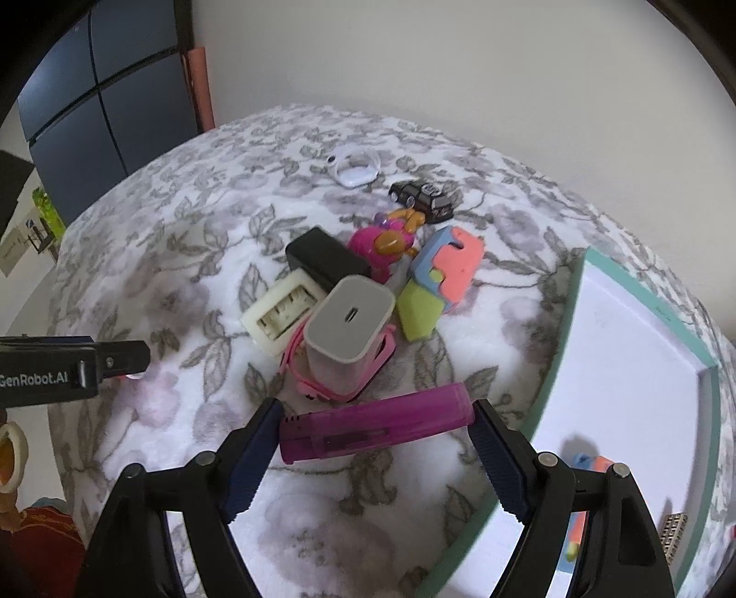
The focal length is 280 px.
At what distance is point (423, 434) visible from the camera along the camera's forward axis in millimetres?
105

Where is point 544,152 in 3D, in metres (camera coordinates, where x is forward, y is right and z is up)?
(0.328, 0.271, 0.272)

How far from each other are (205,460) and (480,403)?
10.1 cm

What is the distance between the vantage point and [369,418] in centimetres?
10.6

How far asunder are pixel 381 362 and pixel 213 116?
1.691m

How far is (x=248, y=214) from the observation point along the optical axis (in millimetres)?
258

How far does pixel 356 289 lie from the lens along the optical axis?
126 mm

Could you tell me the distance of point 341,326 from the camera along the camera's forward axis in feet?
0.376

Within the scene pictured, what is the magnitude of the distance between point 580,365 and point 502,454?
5.34 inches

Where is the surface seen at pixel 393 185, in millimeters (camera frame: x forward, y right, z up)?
(260, 20, 140)

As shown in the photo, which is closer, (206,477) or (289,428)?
(206,477)

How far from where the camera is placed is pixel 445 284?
180 millimetres

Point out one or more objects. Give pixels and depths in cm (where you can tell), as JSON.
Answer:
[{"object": "cream adapter", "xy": [281, 316], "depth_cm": 16.1}, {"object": "grey charger", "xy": [348, 332], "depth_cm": 11.4}, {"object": "black block", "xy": [324, 259], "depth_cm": 16.5}, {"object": "teal-rimmed tray", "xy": [649, 295]}, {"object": "purple lighter", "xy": [376, 424], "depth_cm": 10.5}]

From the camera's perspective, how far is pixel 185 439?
136 mm

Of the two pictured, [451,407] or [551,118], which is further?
[551,118]

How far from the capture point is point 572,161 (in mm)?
301

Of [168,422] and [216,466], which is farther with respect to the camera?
[168,422]

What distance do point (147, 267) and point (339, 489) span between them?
0.275 m
